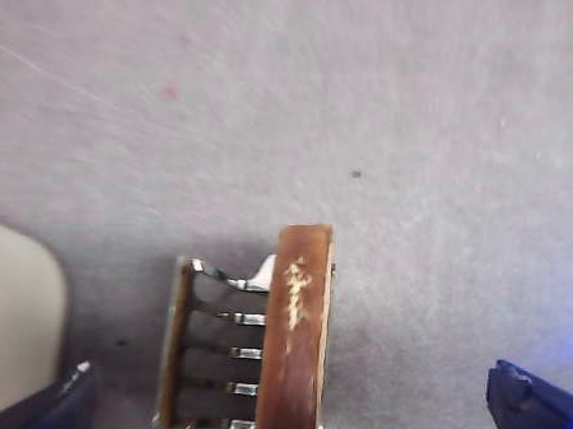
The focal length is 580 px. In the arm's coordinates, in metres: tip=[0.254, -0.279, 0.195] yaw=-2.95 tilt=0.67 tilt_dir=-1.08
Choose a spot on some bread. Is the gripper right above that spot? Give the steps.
Bread: pixel (294, 381)
Where the gripper would land: (329, 392)
Gap right in the picture ≈ -0.010 m
Gap up in the picture ≈ 0.003 m
Picture right, in the arm's axes = (cos(yaw), sin(yaw)) = (cos(-2.95), sin(-2.95)) = (-0.982, -0.190)
Picture up, in the arm's axes = (-sin(yaw), cos(yaw)) = (0.190, -0.982)
Move = gap right · picture right + gap up · picture up = -0.010 · (-0.982, -0.190) + 0.003 · (0.190, -0.982) = (0.010, -0.001) m
Goal = tip + move = (0.254, -0.279) + (0.010, -0.001) = (0.264, -0.280) m
Length of the move = √(0.010² + (-0.001)²) = 0.010 m
Lined up (within 0.02 m)? 0.010 < 0.02, so yes
